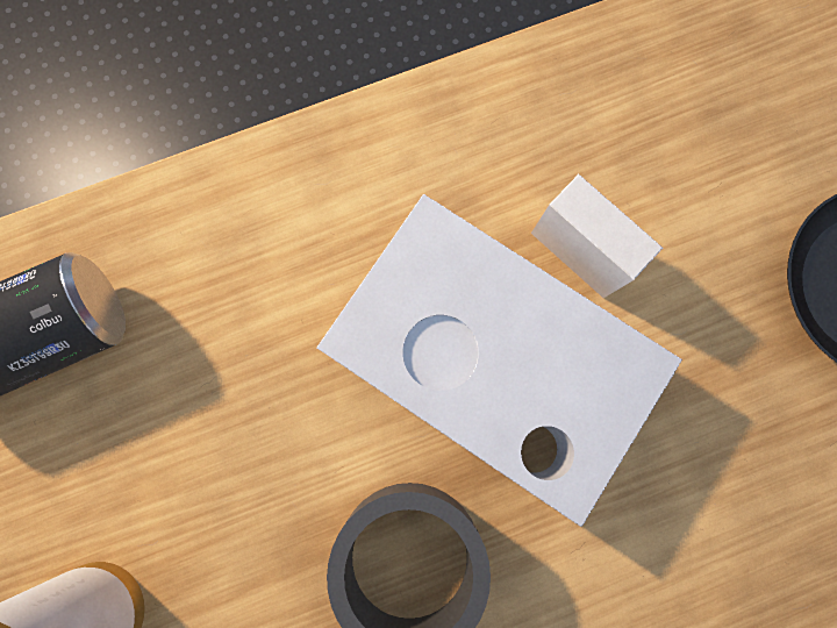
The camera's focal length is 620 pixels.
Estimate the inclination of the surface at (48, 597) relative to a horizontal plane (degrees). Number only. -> 90
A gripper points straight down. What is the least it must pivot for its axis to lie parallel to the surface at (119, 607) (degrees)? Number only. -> 0
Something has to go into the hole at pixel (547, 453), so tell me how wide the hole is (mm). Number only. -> 32
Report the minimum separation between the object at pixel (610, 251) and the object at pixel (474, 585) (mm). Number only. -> 174
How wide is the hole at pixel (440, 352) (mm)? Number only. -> 47
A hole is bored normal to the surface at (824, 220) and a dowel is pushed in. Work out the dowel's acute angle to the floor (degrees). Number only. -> 59
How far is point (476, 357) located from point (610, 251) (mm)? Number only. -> 105
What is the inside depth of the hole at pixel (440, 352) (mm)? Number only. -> 4
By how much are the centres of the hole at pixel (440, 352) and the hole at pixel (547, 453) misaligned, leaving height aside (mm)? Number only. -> 89
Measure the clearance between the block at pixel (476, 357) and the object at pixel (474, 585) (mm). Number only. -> 32
